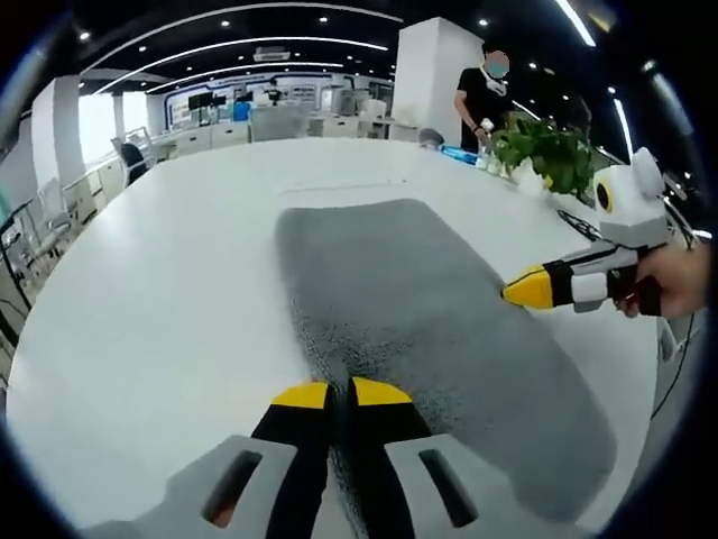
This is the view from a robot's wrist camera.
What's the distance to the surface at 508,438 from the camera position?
Roughly 8.6 centimeters.
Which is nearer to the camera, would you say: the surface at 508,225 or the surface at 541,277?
The surface at 541,277 is closer.
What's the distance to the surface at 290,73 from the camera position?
418.9 centimeters.
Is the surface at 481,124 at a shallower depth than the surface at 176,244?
Nope.
